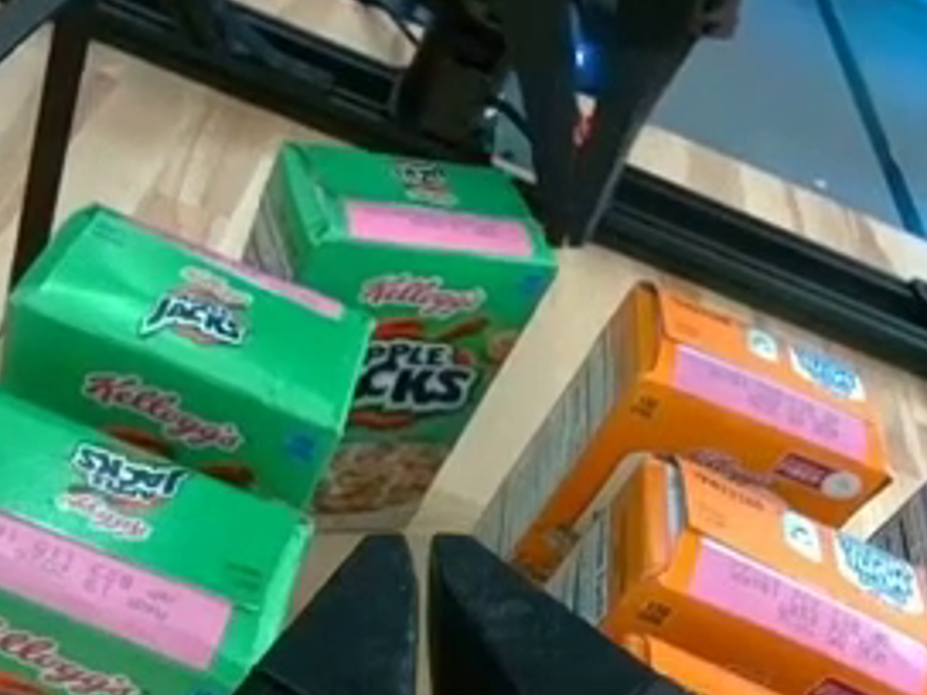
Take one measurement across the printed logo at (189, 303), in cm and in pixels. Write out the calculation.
Physical size ≈ 1.8 cm
Opposite edges: (158, 300), (242, 310)
Size in the image = √((242 - 158)² + (310 - 300)²) = 85 px
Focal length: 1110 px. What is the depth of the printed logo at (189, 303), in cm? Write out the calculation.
Depth = focal length · physical size / size in the image = 1110 · 1.8 / 85 = 23.5 cm
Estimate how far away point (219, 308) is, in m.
0.237
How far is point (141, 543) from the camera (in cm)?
18.9
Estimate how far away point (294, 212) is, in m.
0.288
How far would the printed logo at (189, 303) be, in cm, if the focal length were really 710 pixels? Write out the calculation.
Depth = focal length · physical size / size in the image = 710 · 1.8 / 85 = 15.0 cm
